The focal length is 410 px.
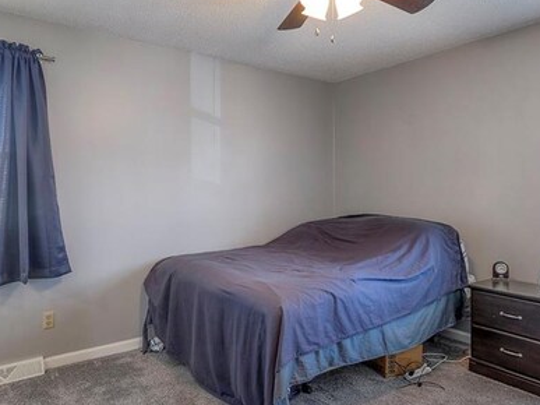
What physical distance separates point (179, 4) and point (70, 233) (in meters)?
1.73

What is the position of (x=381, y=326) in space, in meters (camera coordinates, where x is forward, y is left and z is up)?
(2.51, -0.65, -0.72)

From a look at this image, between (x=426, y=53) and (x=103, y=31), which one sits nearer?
(x=103, y=31)

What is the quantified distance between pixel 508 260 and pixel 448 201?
0.62 metres

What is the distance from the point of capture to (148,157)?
3.18 metres

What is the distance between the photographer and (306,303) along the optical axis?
2101mm

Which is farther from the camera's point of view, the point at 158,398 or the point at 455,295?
the point at 455,295

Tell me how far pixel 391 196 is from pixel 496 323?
1477mm

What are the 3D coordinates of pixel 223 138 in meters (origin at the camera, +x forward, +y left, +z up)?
(3.64, 0.43, 0.58)

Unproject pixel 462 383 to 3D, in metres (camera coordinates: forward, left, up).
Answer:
(2.76, -1.20, -1.14)

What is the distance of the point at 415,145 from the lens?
3783 mm

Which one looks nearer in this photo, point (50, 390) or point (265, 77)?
point (50, 390)

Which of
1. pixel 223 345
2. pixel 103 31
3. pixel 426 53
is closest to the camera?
pixel 223 345

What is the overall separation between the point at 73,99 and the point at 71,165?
47cm

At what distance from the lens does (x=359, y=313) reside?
7.72 ft

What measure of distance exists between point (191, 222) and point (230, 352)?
57.5 inches

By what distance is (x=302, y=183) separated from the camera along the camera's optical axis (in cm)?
427

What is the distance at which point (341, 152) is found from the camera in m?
4.44

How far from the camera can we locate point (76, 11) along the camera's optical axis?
2.55 meters

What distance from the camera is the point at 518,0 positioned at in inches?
104

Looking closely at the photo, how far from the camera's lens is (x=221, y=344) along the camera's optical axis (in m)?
2.29

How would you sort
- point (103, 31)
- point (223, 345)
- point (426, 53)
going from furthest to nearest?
1. point (426, 53)
2. point (103, 31)
3. point (223, 345)

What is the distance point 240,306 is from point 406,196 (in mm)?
2283
